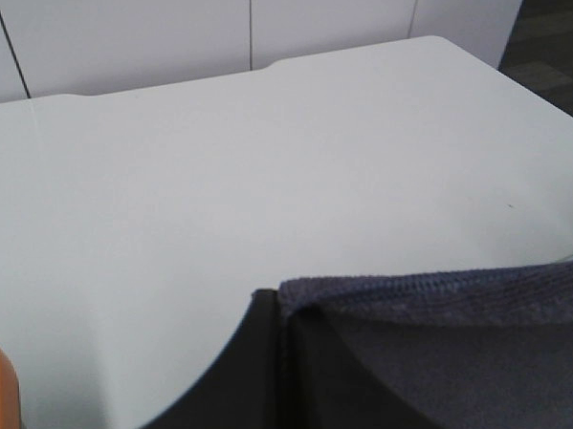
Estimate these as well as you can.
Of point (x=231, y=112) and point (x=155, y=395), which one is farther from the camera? Point (x=231, y=112)
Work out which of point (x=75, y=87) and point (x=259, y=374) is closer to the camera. Point (x=259, y=374)
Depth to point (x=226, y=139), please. About 0.729 meters
